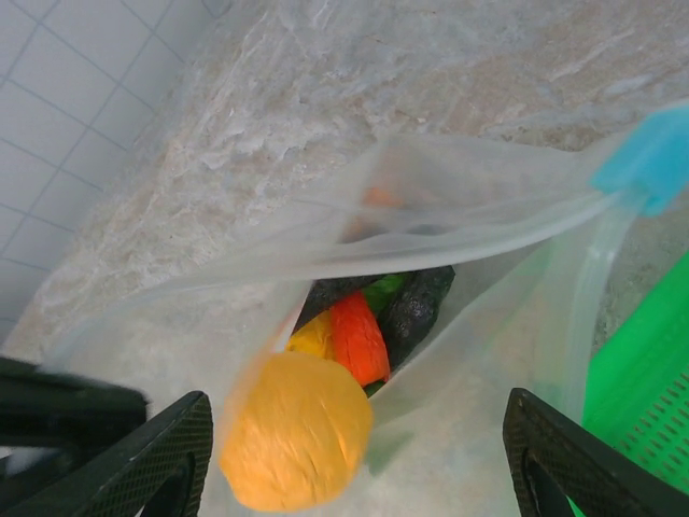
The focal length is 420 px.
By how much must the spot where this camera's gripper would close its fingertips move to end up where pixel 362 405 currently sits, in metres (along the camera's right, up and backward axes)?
(0.003, -0.015, -0.049)

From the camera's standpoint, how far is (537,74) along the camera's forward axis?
0.376 metres

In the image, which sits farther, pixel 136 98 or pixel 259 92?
pixel 136 98

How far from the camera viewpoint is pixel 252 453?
12.6 centimetres

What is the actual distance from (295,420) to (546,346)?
24.5 cm

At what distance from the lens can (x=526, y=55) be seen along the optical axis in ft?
1.263

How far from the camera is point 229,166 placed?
18.66 inches

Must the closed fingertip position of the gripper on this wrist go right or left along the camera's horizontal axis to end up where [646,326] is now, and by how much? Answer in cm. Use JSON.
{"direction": "right", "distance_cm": 14.9}

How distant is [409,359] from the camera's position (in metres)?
0.342

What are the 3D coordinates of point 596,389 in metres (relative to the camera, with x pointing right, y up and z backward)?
(0.126, -0.066, -0.211)

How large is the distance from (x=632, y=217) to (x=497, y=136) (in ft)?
0.415

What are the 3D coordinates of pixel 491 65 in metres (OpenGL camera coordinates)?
(0.135, 0.183, -0.395)

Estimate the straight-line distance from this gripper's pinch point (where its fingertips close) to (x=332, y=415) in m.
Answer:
0.041

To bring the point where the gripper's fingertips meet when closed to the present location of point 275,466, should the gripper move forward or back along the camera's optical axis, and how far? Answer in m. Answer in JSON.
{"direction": "forward", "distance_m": 0.030}

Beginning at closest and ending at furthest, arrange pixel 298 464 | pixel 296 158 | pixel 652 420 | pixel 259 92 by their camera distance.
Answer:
pixel 298 464 → pixel 652 420 → pixel 296 158 → pixel 259 92

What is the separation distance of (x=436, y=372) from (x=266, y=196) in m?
0.246

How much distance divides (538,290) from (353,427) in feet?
0.788

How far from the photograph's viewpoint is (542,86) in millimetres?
371

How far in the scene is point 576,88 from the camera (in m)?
0.359

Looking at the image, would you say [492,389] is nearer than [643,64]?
Yes

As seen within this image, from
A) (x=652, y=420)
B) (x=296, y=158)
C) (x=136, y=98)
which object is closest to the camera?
(x=652, y=420)

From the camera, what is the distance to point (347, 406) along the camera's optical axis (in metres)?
0.138

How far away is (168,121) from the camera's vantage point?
535mm

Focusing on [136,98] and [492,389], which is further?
[136,98]

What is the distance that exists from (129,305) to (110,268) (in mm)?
61

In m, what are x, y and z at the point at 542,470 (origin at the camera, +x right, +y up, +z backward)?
(0.036, -0.040, -0.078)

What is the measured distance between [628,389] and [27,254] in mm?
677
